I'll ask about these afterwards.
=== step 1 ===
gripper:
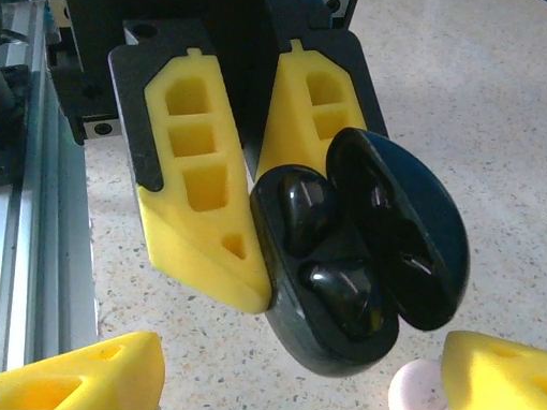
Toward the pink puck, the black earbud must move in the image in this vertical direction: down.
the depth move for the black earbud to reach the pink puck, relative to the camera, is farther
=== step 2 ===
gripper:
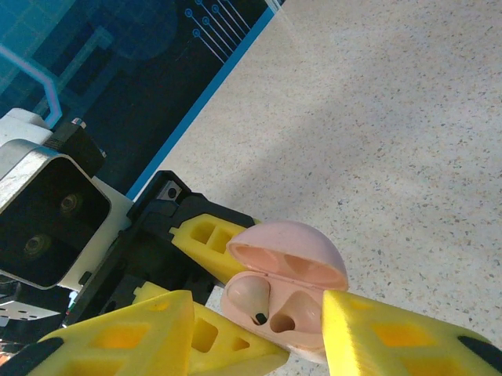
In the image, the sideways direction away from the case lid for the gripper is left.
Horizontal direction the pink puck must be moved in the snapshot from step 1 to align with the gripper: left.
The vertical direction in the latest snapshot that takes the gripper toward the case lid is up.
